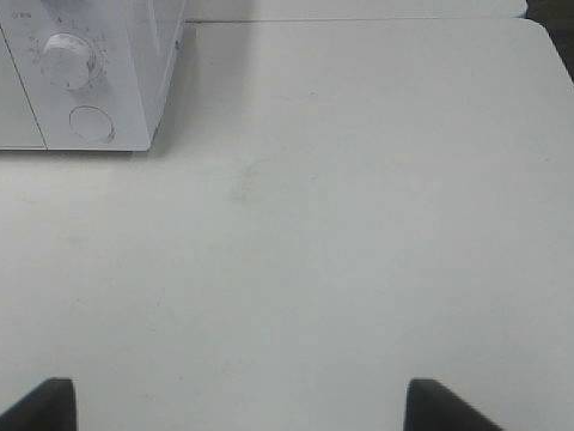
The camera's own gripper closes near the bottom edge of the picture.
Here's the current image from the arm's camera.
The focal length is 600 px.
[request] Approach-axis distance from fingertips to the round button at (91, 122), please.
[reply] Roughly 412 millimeters.
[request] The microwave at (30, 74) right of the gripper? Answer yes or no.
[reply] No.
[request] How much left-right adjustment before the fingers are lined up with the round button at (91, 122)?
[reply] 117 millimeters left.
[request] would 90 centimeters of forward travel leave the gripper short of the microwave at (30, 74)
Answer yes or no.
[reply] No.
